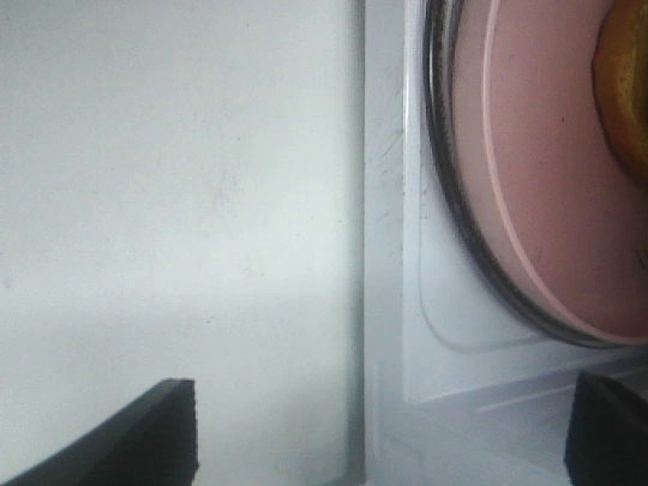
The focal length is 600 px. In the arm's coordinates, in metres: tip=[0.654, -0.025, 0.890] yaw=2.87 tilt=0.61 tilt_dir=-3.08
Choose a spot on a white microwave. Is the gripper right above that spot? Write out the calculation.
White microwave: pixel (499, 419)
Spot straight below the gripper: (181, 293)
Error right in the picture ≈ 0.090 m
Error up in the picture ≈ -0.043 m
Picture right, in the arm's axes = (cos(yaw), sin(yaw)) = (cos(2.87), sin(2.87)) = (-0.963, 0.268)
Picture up, in the arm's axes = (-sin(yaw), cos(yaw)) = (-0.268, -0.963)
Move = error right × picture right + error up × picture up = 0.090 × (-0.963, 0.268) + (-0.043) × (-0.268, -0.963) = (-0.075, 0.066) m
Target = tip + move = (0.654, -0.025) + (-0.075, 0.066) = (0.579, 0.041) m
Distance to move = √((-0.075)² + 0.066²) = 0.100 m
Lined up (within 0.02 m)? 0.100 ≥ 0.02, so no
